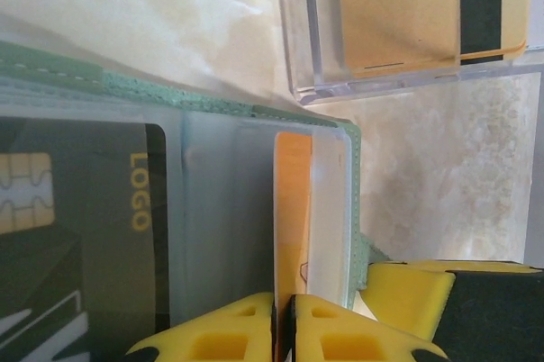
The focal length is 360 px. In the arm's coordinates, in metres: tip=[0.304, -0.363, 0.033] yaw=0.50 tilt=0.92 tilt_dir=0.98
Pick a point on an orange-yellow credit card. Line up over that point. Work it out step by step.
Orange-yellow credit card: at (292, 207)
Going straight down, the gripper lands at: (250, 298)
Error right in the picture ≈ 0.000 m
Error up in the picture ≈ 0.029 m
Picture right, in the arm's axes = (cos(yaw), sin(yaw)) = (cos(0.50), sin(0.50)) = (0.878, 0.479)
Picture up, in the arm's axes = (-sin(yaw), cos(yaw)) = (-0.479, 0.878)
Move = error right × picture right + error up × picture up = 0.000 × (0.878, 0.479) + 0.029 × (-0.479, 0.878) = (-0.014, 0.025) m
Goal = tip + move = (0.304, -0.363) + (-0.014, 0.025) = (0.290, -0.338) m
Length of the move = √((-0.014)² + 0.025²) = 0.029 m
Lined up already (within 0.02 m)? 0.029 ≥ 0.02, so no
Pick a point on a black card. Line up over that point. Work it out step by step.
Black card: at (81, 225)
Going straight down, the gripper lands at: (250, 298)
Error right in the picture ≈ -0.045 m
Error up in the picture ≈ 0.029 m
Picture right, in the arm's axes = (cos(yaw), sin(yaw)) = (cos(0.50), sin(0.50)) = (0.878, 0.479)
Picture up, in the arm's axes = (-sin(yaw), cos(yaw)) = (-0.479, 0.878)
Move = error right × picture right + error up × picture up = -0.045 × (0.878, 0.479) + 0.029 × (-0.479, 0.878) = (-0.053, 0.004) m
Goal = tip + move = (0.304, -0.363) + (-0.053, 0.004) = (0.251, -0.359) m
Length of the move = √((-0.053)² + 0.004²) = 0.053 m
Lined up already (within 0.02 m)? 0.053 ≥ 0.02, so no
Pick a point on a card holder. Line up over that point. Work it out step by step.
Card holder: at (354, 156)
Going straight down, the gripper lands at: (250, 298)
Error right in the picture ≈ 0.057 m
Error up in the picture ≈ 0.041 m
Picture right, in the arm's axes = (cos(yaw), sin(yaw)) = (cos(0.50), sin(0.50)) = (0.878, 0.479)
Picture up, in the arm's axes = (-sin(yaw), cos(yaw)) = (-0.479, 0.878)
Move = error right × picture right + error up × picture up = 0.057 × (0.878, 0.479) + 0.041 × (-0.479, 0.878) = (0.030, 0.063) m
Goal = tip + move = (0.304, -0.363) + (0.030, 0.063) = (0.334, -0.300) m
Length of the move = √(0.030² + 0.063²) = 0.070 m
Lined up already (within 0.02 m)? 0.070 ≥ 0.02, so no
